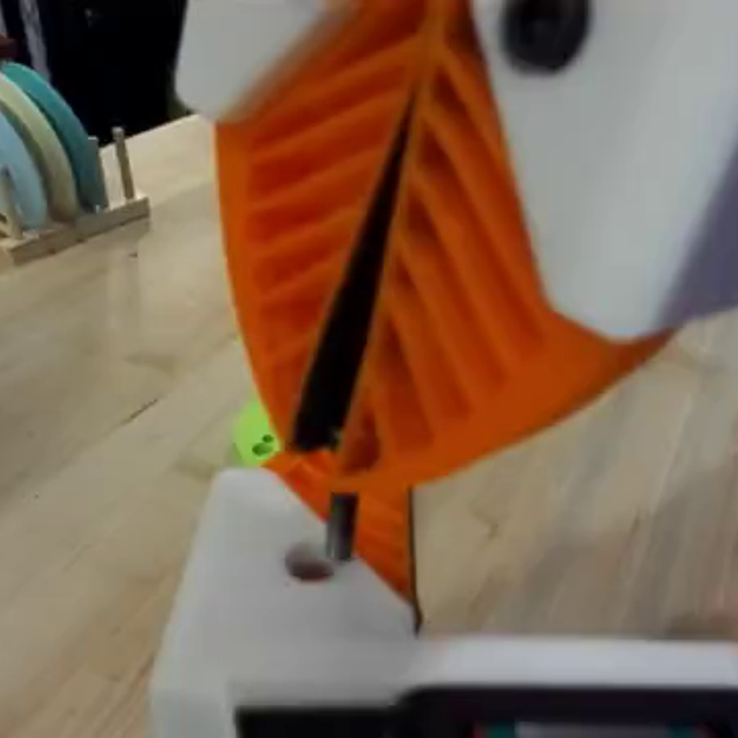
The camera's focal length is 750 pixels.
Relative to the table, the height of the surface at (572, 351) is 23.9 centimetres.
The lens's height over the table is 28.4 centimetres.
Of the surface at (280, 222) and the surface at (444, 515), the surface at (444, 515) is lower.
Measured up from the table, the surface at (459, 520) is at 0.0 centimetres.
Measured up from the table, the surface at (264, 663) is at 18.9 centimetres.
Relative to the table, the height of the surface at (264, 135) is 24.7 centimetres.
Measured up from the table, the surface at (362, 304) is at 22.9 centimetres.
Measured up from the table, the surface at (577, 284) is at 24.8 centimetres.
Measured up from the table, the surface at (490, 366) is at 23.2 centimetres.
